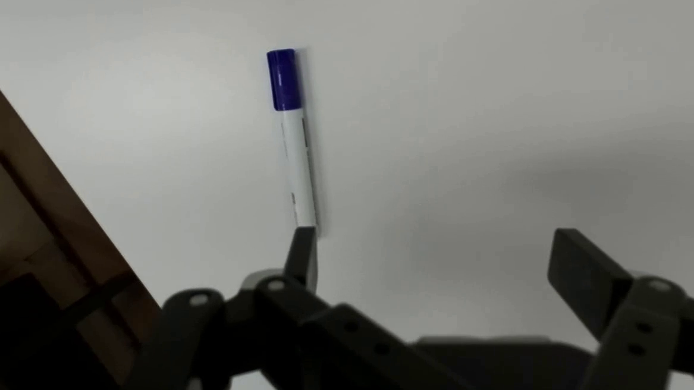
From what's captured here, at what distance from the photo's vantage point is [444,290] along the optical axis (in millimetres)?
301

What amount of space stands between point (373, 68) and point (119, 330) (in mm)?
1321

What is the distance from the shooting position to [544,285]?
282 millimetres

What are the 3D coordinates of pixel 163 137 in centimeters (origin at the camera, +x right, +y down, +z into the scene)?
(-13.3, -4.2, 31.8)

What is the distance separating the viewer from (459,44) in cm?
25.1

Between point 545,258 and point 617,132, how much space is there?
0.286ft

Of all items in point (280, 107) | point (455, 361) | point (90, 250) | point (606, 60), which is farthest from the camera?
point (90, 250)

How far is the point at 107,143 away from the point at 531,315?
0.33 meters

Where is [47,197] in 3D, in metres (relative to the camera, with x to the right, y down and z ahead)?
(-0.880, 0.006, 1.301)

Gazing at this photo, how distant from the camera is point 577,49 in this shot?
9.32 inches

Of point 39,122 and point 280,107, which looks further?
point 39,122

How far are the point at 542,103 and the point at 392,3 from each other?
104 mm

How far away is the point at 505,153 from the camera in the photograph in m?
0.26

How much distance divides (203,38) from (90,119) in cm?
11.5

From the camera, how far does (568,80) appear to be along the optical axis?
9.55 inches

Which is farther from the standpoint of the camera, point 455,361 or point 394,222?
point 394,222

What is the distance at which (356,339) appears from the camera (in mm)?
88

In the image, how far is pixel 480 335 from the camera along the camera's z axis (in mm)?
304

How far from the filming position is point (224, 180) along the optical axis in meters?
0.32

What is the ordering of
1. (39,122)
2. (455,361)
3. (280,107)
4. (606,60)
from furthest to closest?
(39,122)
(280,107)
(606,60)
(455,361)

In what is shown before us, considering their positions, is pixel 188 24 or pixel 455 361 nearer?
pixel 455 361

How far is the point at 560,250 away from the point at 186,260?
0.922 feet

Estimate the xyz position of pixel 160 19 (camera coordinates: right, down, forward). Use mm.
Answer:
(-124, -117, 292)
